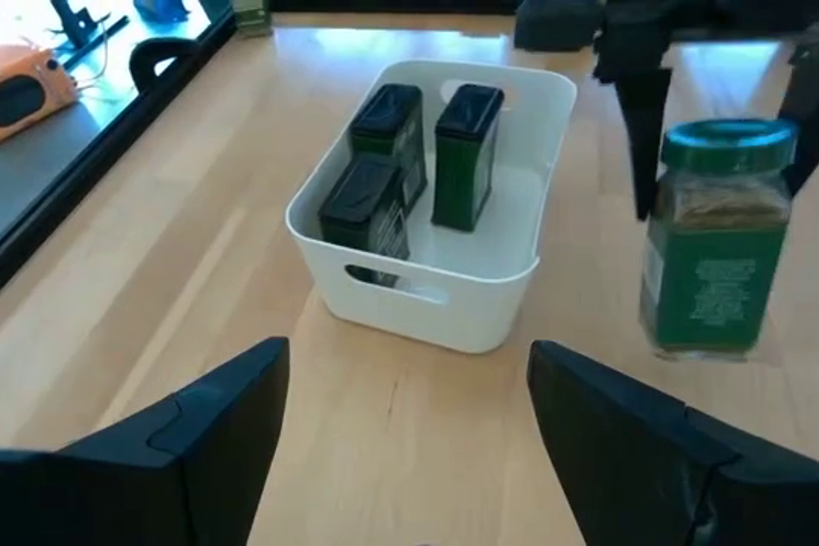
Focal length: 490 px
Input: Please tell me how long the jar is.
A. 0.075 metres B. 0.105 metres C. 0.053 metres D. 0.147 metres
Output: B
Input: What depth would a depth sensor at the camera report for the jar?
A. 0.294 metres B. 0.611 metres C. 0.204 metres D. 0.424 metres
Output: C
